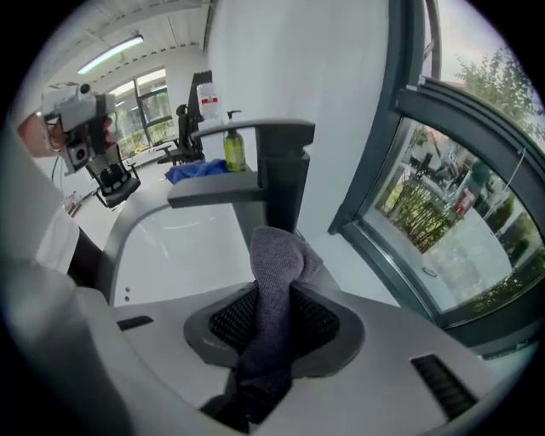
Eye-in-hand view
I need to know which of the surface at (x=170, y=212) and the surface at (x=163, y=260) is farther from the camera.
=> the surface at (x=170, y=212)
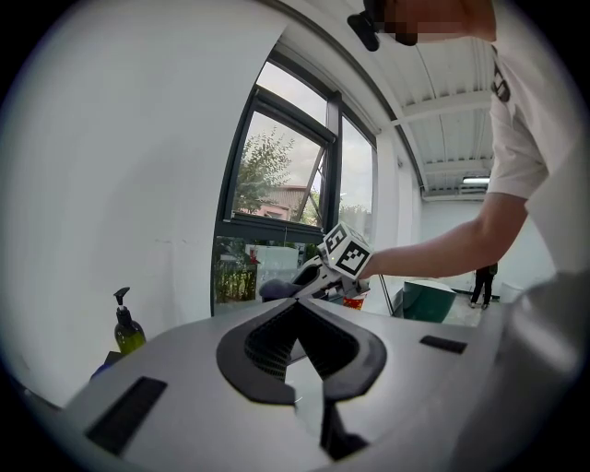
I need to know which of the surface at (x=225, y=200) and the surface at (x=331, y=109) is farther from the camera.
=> the surface at (x=331, y=109)
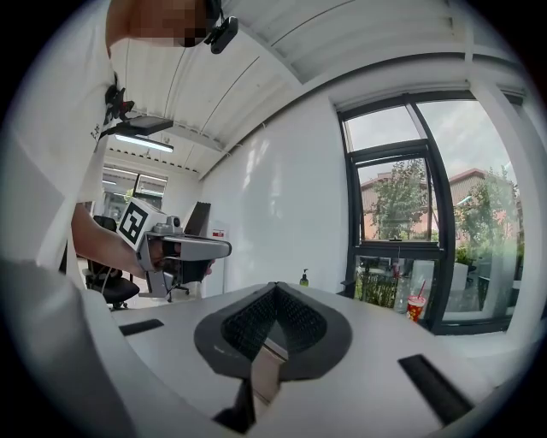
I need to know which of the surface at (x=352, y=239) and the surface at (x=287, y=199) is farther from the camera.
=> the surface at (x=287, y=199)
